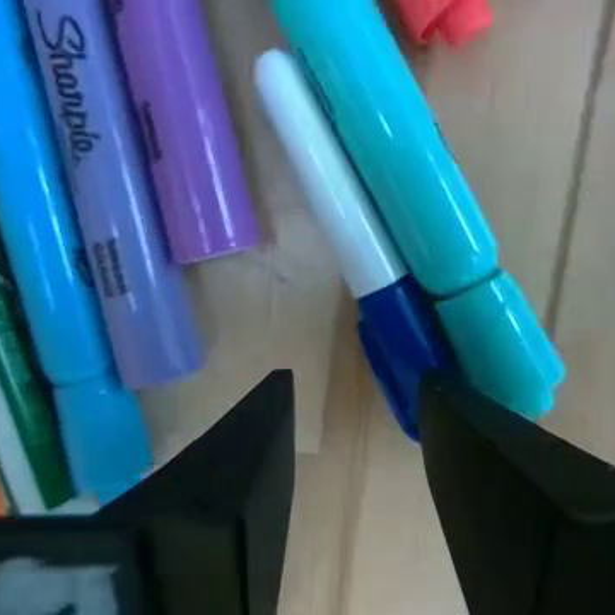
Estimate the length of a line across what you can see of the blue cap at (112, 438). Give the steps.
Actual span ≈ 1.7 cm
Endpoints: (65, 450), (145, 430)
Span in pixels = √((145 − 65)² + (450 − 430)²) = 82 px
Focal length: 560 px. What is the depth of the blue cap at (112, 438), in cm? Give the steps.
Depth = focal length × actual span / span in pixels = 560 × 1.7 / 82 = 11.6 cm
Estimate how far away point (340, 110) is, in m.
0.103
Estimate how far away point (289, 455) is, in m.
0.091
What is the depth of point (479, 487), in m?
0.077
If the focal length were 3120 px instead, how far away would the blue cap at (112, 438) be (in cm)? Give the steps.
Depth = focal length × actual span / span in pixels = 3120 × 1.7 / 82 = 64.7 cm
